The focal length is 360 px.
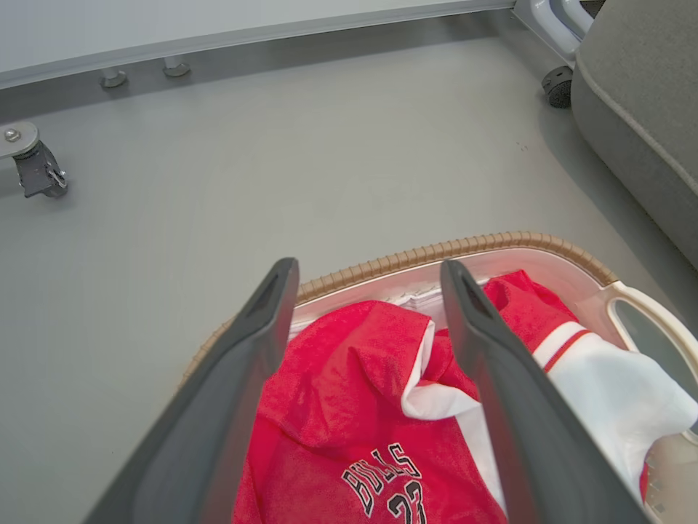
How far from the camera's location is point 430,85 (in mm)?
554

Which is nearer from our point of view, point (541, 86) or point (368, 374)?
point (368, 374)

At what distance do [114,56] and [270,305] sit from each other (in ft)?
1.711

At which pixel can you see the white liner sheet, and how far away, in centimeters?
(412, 298), 27.3 centimeters

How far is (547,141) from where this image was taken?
0.509 metres

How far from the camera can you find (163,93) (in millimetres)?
516

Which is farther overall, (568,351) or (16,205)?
(16,205)

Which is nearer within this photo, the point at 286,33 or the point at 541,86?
the point at 286,33

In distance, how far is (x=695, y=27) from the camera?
286 millimetres

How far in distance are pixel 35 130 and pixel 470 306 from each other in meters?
0.492

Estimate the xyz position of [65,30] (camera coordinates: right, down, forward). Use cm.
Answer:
(-33.0, -26.8, 39.4)

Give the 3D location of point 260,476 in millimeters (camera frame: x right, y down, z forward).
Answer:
(-50, 121, 203)

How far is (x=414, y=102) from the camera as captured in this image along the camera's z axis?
532mm

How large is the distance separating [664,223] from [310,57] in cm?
55.1

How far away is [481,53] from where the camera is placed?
1.978ft

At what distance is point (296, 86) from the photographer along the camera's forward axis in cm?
53.5

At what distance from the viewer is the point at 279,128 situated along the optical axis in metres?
0.493

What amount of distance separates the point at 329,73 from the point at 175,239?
35.2 centimetres
